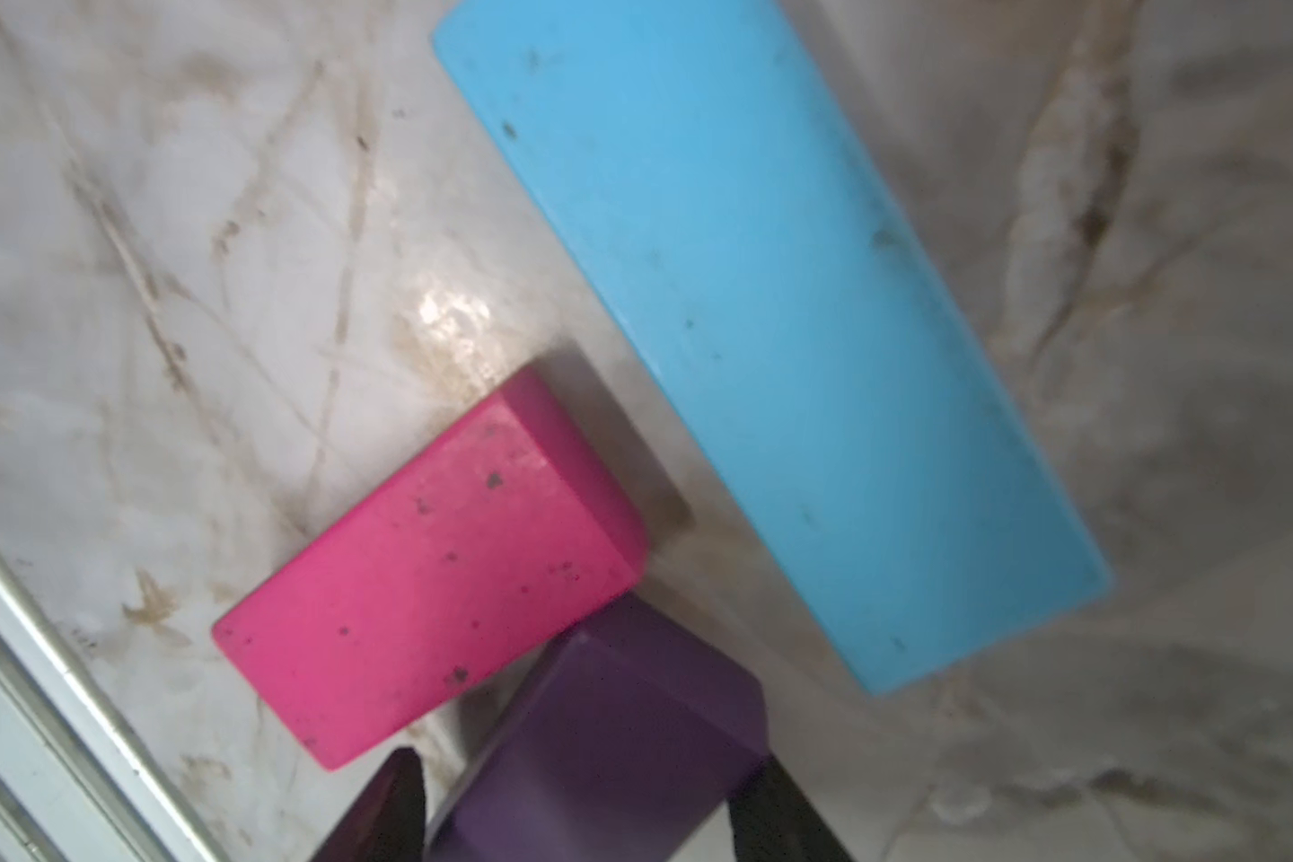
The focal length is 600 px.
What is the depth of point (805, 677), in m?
0.090
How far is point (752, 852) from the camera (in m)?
0.085
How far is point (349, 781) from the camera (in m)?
0.113
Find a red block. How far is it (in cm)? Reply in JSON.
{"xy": [495, 540], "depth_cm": 7.5}
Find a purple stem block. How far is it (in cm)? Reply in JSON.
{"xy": [632, 727], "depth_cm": 8.1}
